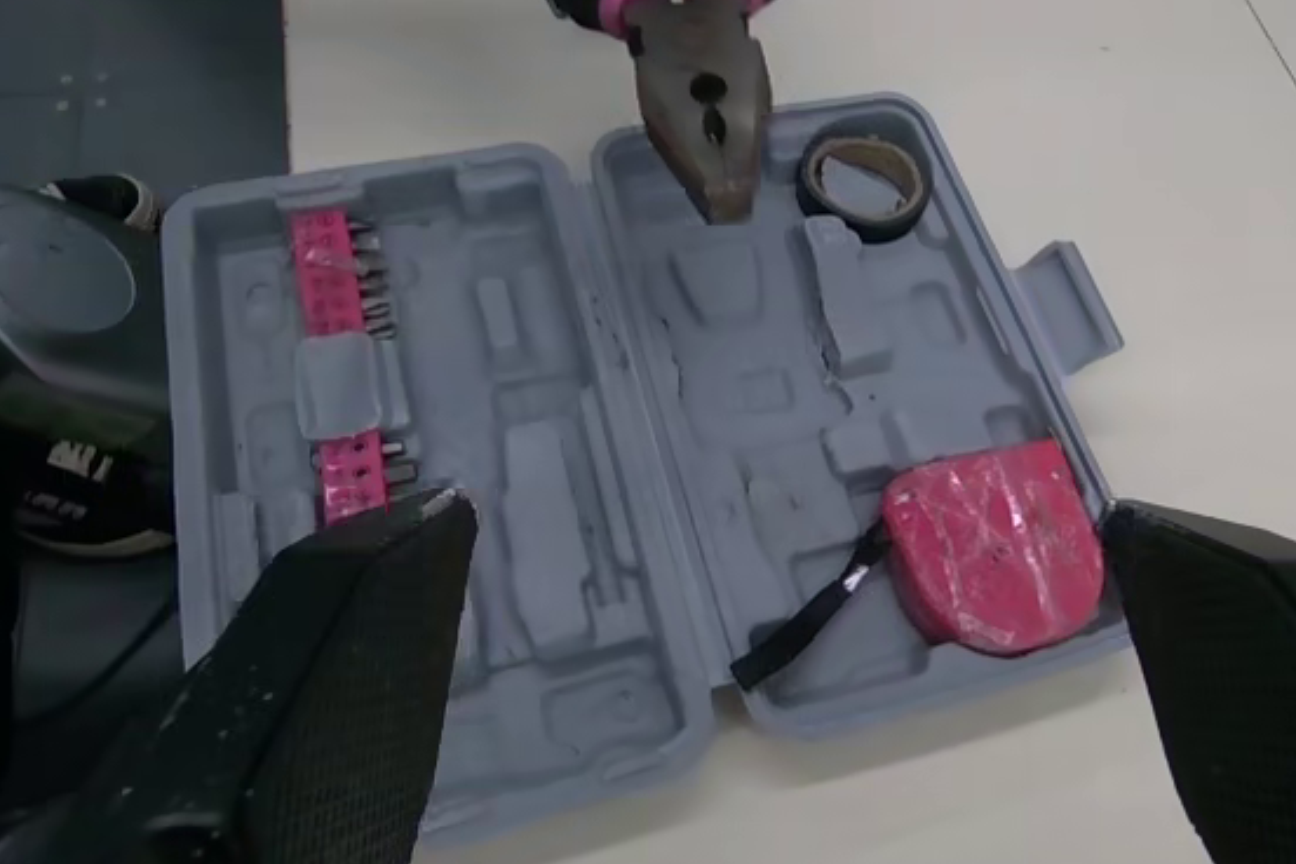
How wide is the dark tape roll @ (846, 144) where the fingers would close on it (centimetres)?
Just about 4.4 centimetres.
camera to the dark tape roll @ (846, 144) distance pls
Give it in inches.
Approximately 12.3 inches.
